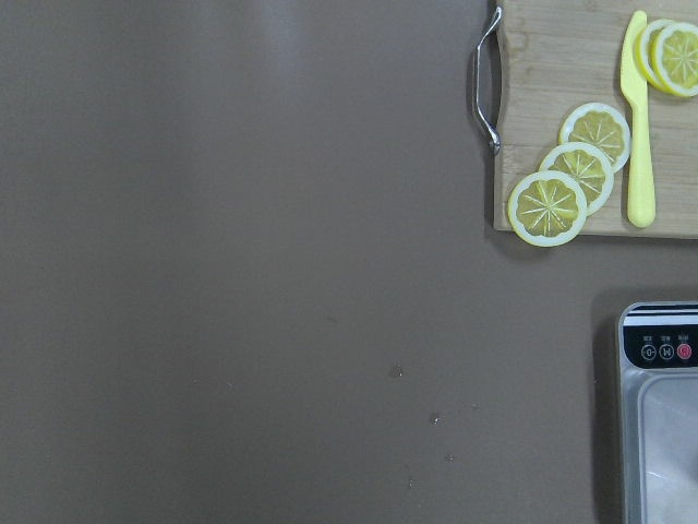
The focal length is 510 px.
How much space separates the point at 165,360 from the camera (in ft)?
1.244

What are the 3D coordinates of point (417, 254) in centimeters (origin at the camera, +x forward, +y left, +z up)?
(39.9, -5.3, 0.8)

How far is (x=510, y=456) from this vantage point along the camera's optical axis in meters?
0.396

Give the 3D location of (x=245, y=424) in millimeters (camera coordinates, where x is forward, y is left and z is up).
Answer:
(381, 78, -120)

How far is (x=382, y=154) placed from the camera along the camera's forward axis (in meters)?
0.400

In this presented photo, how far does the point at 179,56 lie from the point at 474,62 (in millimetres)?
233

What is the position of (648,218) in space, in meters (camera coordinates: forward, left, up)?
(0.389, -0.230, 0.035)

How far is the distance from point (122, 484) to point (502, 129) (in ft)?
1.281

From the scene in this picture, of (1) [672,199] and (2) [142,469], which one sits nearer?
(2) [142,469]

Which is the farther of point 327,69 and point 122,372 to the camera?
point 327,69

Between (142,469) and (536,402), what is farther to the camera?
(536,402)

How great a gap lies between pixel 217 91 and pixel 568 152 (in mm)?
273

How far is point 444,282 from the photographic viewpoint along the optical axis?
399 mm

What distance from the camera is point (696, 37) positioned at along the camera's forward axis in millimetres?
399

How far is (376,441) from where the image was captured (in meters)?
0.389

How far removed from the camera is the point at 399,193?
40.0cm

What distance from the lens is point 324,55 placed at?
0.401m

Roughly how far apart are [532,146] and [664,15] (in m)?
0.157

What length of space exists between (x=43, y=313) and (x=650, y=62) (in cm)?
50.0

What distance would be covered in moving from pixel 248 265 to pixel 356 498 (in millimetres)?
195

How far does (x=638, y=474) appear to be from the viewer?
366 millimetres
